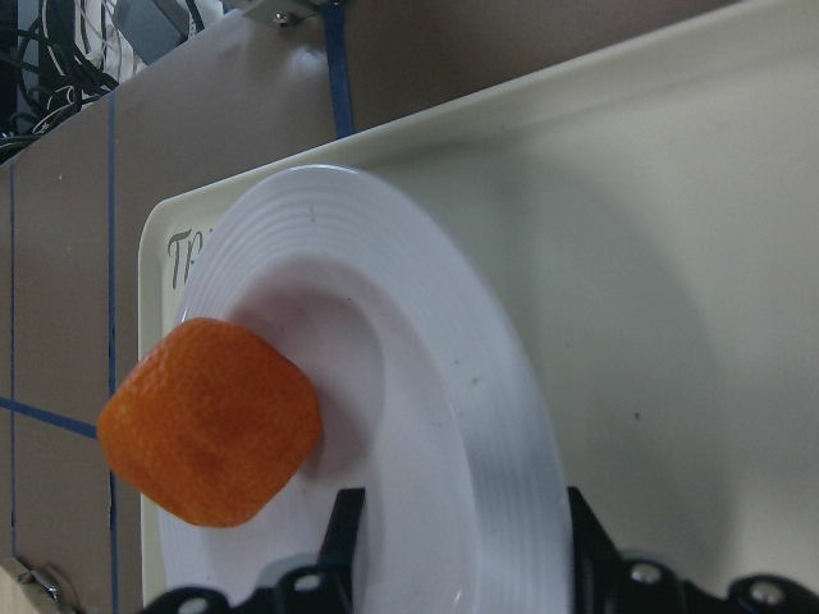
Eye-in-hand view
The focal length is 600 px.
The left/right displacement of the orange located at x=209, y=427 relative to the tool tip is 3.0 inches to the left.
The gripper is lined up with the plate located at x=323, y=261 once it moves 1.5 inches to the left and 2.7 inches up.
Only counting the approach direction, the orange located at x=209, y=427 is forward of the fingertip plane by 1.1 inches.
